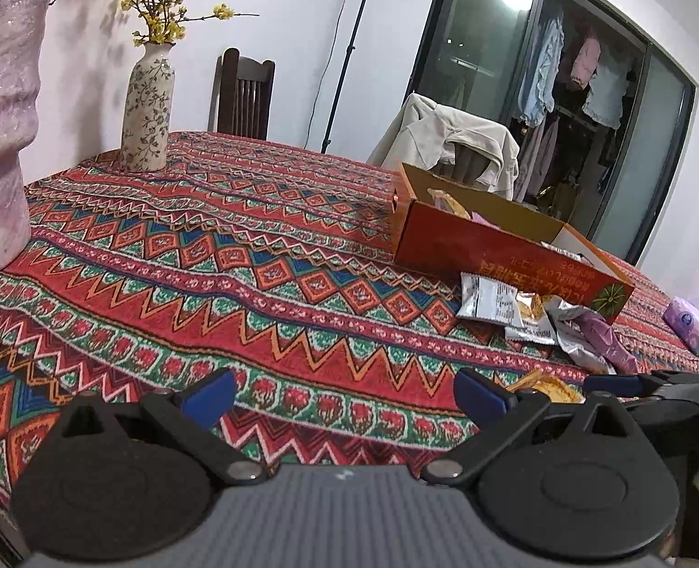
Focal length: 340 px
**Question:** Depth order question: does point (166, 263) come after point (632, 181) going away from the camera? (Y/N)
**Answer:** N.

**Question:** Pick the nearer of point (337, 149) and point (87, 79).
**Answer:** Point (87, 79).

**Question:** How far away does point (148, 389) sit from the point where this was shot, in centimeters? Roughly is fine. Write numbers in words.
**Answer:** Fifteen centimetres.

**Question:** i need the depth for point (246, 256)
In centimeters, please. Roughly is fine. Write numbers in words.
**Answer:** Twenty-eight centimetres.

**Question:** Depth estimate for point (150, 66), please. In centimeters, please. Roughly is fine. Write numbers in words.
**Answer:** Thirty-three centimetres.

